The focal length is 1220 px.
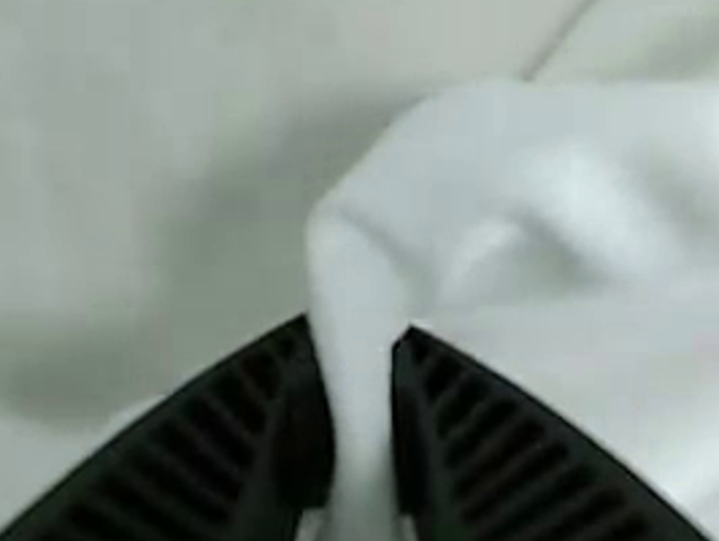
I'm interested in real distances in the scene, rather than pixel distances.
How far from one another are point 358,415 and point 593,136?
39mm

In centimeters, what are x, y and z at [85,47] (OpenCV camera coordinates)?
(-2.8, -2.3, 12.6)

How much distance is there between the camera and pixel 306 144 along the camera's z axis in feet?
0.44

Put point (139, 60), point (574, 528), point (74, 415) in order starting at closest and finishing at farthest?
1. point (574, 528)
2. point (139, 60)
3. point (74, 415)

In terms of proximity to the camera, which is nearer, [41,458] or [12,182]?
[12,182]

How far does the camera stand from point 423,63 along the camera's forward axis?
0.420 ft

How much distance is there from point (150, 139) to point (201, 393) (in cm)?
3.1

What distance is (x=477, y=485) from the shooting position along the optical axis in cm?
10.4

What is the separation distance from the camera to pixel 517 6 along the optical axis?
12.4cm

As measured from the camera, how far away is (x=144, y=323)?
0.484 ft

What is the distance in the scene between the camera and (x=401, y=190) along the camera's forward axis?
13.4 cm

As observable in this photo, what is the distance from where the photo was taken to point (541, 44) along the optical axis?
0.13m

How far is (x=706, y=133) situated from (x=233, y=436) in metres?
0.06

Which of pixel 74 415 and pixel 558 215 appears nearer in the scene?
pixel 558 215

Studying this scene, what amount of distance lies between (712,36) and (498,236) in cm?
3.2

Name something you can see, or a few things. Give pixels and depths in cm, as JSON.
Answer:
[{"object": "white shirt", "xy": [650, 209], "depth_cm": 13.4}]

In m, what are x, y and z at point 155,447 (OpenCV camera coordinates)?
(-0.018, 0.015, 0.109)

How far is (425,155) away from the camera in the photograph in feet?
0.43
